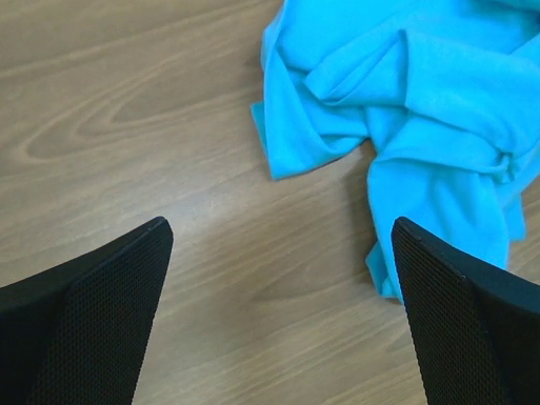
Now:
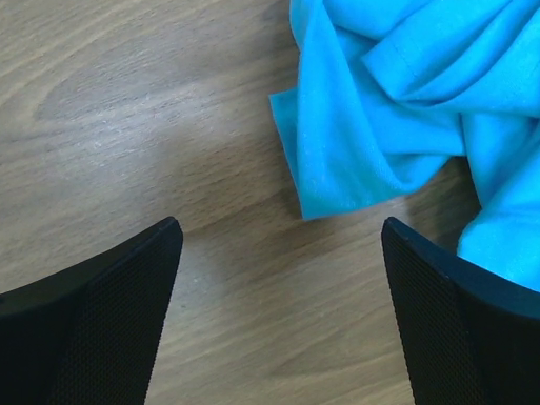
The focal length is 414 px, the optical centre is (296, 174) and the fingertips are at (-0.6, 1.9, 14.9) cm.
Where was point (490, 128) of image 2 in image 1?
[379, 116]
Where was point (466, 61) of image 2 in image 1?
[355, 74]
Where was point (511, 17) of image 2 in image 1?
[379, 53]
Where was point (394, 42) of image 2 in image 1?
[318, 70]
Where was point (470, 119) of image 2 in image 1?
[367, 112]
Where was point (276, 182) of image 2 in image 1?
[256, 159]
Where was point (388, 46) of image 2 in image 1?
[315, 72]
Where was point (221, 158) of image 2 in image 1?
[221, 144]
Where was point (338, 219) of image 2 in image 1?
[296, 182]
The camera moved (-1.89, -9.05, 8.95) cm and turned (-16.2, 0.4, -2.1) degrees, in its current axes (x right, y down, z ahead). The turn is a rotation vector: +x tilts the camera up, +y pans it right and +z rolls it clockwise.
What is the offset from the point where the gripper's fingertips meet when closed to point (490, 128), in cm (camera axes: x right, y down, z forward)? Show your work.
Same point in image 1: (379, 116)
Lens distortion: small
With the camera's turn undone = (379, 116) rotated by (16.2, -0.4, 2.1) degrees = (387, -8)
Shift in y = -8 - 128 = -136 px
Pixels from centre = -8 - 174 = -182 px
Depth = (focal length × move down - pixels from centre × move ahead) / shift = (414 × (-9.05) - (-182) × 8.95) / (-136) = (-3746.7 - (-1628.9)) / (-136) = -2117.8 / (-136) = 15.6 cm
Right of the camera = (x - centre x) × depth / focal length = (490 - 296) × 15.6 / 414 = 7.3 cm
Down from the camera = (y - centre y) × depth / focal length = (128 - 174) × 15.6 / 414 = -1.7 cm
From the fingertips = (right, down, depth) - fingertips = (7.3, -1.7, 15.6) - (-0.6, 1.9, 14.9) = (7.9, -3.6, 0.7) cm
Would the fingertips close on that exact spot? no
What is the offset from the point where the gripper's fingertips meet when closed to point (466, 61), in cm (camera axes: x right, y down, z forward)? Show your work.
Same point in image 1: (355, 74)
Lens distortion: small
With the camera's turn undone = (355, 74) rotated by (16.2, -0.4, 2.1) degrees = (365, -60)
Shift in y = -60 - 61 = -121 px
Pixels from centre = -60 - 174 = -234 px
Depth = (focal length × move down - pixels from centre × move ahead) / shift = (414 × (-9.05) - (-234) × 8.95) / (-121) = (-3746.7 - (-2094.3)) / (-121) = -1652.4 / (-121) = 13.7 cm
Right of the camera = (x - centre x) × depth / focal length = (466 - 296) × 13.7 / 414 = 5.6 cm
Down from the camera = (y - centre y) × depth / focal length = (61 - 174) × 13.7 / 414 = -3.7 cm
From the fingertips = (right, down, depth) - fingertips = (5.6, -3.7, 13.7) - (-0.6, 1.9, 14.9) = (6.2, -5.6, -1.2) cm
Would the fingertips close on that exact spot? no
